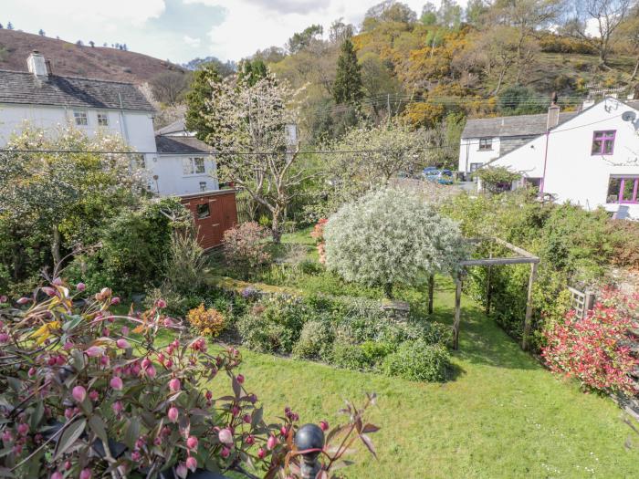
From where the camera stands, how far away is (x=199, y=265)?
8.95 meters

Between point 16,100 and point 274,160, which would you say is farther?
point 16,100

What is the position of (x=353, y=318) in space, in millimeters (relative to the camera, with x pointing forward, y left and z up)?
(7117, -717, -1663)

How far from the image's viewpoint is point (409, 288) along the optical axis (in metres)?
9.05

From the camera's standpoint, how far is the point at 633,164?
17219 millimetres

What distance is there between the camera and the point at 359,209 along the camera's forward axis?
296 inches

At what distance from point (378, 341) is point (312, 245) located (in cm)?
778

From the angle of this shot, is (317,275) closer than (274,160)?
Yes

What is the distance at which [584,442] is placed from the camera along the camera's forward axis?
479cm

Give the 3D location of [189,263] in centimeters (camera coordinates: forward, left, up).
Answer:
(866, 332, -61)

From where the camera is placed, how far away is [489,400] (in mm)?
5645

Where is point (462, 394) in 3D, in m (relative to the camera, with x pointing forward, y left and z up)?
(5.76, -2.42, -2.63)

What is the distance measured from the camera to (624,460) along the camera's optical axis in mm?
4500

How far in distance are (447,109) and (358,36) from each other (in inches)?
943

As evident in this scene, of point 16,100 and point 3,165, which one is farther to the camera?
point 16,100

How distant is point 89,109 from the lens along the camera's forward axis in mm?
19969

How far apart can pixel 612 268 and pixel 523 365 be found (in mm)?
3923

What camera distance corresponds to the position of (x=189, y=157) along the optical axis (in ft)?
77.0

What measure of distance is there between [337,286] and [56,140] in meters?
11.1

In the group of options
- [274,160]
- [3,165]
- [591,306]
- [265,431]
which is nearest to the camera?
[265,431]

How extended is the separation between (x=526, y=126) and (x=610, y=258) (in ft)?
81.5

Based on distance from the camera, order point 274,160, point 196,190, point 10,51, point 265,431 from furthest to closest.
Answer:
point 10,51 → point 196,190 → point 274,160 → point 265,431

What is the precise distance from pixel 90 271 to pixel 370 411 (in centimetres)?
721
